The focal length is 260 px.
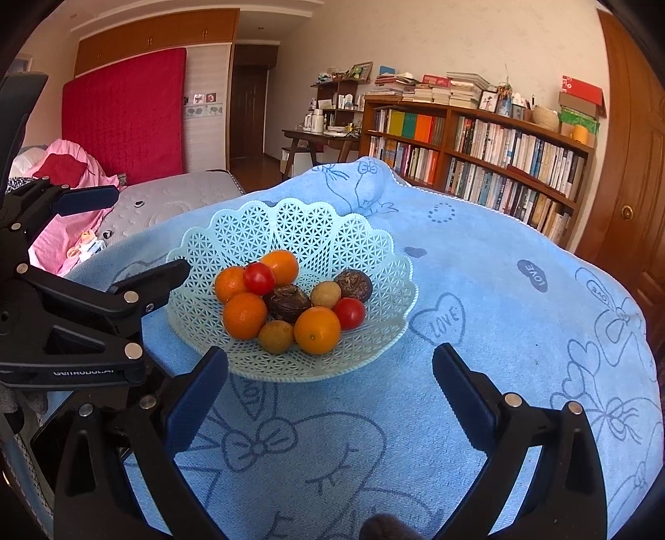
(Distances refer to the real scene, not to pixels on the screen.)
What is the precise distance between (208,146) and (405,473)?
3780 millimetres

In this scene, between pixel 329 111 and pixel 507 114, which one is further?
pixel 329 111

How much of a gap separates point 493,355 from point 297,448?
198 mm

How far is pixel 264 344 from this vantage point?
191 millimetres

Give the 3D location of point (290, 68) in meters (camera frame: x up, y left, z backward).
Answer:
(3.470, 0.675, -3.276)

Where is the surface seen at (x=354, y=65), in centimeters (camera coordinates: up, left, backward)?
(213.7, -24.4, -197.3)

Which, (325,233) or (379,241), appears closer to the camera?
(379,241)

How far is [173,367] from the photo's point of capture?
16.6cm

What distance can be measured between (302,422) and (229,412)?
0.169 ft

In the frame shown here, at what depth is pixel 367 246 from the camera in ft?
0.895

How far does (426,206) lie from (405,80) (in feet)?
4.764

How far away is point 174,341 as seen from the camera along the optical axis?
18.2 cm

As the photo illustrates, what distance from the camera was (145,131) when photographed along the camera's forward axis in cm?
206.3

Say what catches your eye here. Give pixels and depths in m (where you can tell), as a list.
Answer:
- light blue towel (498,332): 0.229 m
- pale mint lattice basket (290,232): 0.293 m
- wooden door (636,187)
- bed (174,195): 1.522 m
- wooden bookshelf (498,153): 0.995 m

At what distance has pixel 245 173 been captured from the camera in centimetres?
350.5

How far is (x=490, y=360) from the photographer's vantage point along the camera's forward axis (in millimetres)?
201

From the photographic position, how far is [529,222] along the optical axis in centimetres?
94.6

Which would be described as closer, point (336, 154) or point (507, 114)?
point (507, 114)
